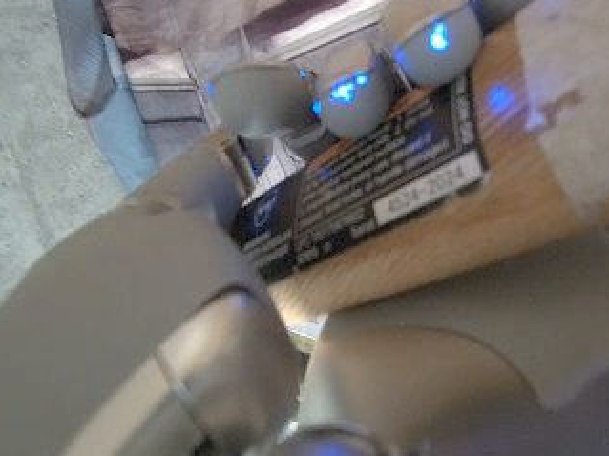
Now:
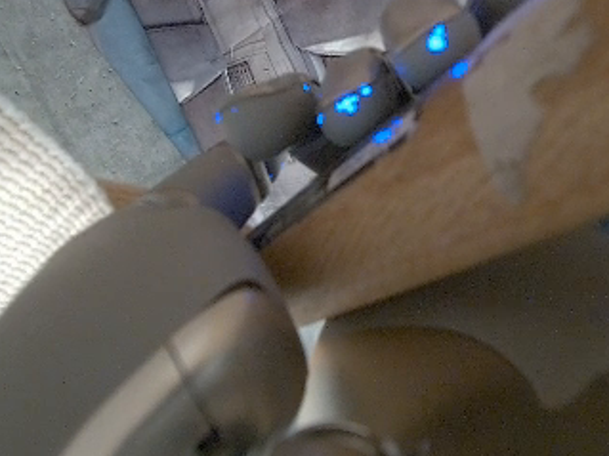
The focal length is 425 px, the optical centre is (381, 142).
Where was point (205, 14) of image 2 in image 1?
[204, 112]
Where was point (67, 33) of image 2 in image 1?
[66, 124]
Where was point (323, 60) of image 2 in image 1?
hidden
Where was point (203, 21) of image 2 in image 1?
[202, 119]
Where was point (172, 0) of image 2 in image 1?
[175, 97]
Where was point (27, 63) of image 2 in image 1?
[20, 154]
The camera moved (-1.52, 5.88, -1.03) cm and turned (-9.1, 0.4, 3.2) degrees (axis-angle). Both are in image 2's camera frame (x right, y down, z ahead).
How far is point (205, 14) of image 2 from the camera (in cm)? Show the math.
Match in image 1: (204, 112)
Lens distortion: small, but non-square pixels can throw off triangulation
Depth ≈ 75.0 cm
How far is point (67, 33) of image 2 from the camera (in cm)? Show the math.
Match in image 1: (66, 124)
Lens distortion: small, but non-square pixels can throw off triangulation
Depth ≈ 74.1 cm
